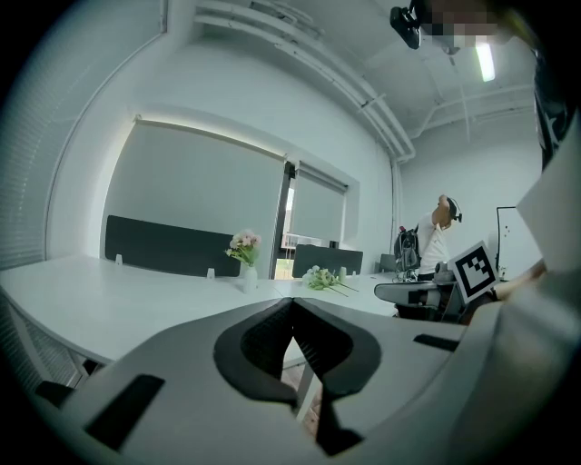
How big is the depth gap between point <309, 168> and point <241, 279>? 46.4 centimetres
Camera distance of the vase at <249, 278>? 57.4 centimetres
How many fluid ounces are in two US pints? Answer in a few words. 32 fluid ounces
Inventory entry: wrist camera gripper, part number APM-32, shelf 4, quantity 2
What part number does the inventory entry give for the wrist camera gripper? The part number given is APM-32.
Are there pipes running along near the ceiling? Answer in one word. Yes
Is point <192, 217> more remote from the camera than point <341, 153>? nope
What is the depth value of point <286, 110>? 91.0 centimetres
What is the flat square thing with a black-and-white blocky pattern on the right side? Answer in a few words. A printed fiducial marker
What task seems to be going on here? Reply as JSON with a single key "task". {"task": "arranging flowers"}
